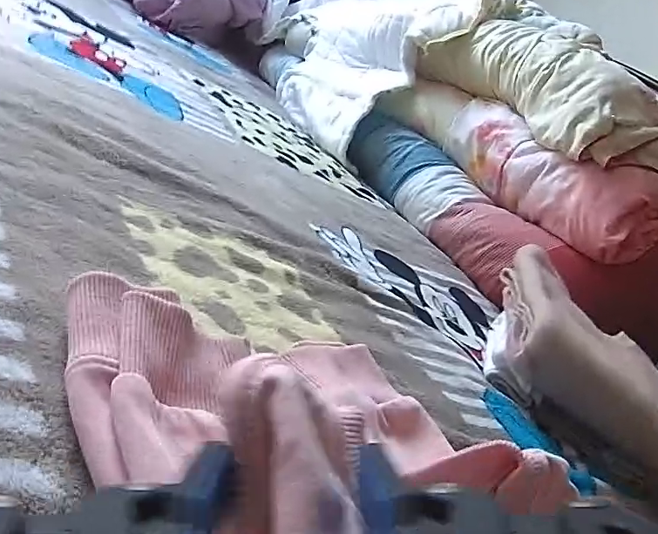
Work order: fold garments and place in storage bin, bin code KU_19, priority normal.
Operator: Need depth of the pink knit garment at (195, 376) from the camera. Give it in millimetres.
Robot: About 224 millimetres
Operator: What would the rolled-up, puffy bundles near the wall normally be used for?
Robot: Keeping warm in bed
Operator: Give me the depth of the spot at (164, 178). Give it in millimetres.
Robot: About 444 millimetres
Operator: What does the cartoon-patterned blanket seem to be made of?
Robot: Soft, plush fleece-like fabric
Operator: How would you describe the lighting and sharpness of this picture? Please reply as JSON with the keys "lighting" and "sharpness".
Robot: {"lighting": "bright, daylight-like", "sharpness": "somewhat soft"}
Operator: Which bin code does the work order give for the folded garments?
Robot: The work order gives bin code KU_19.
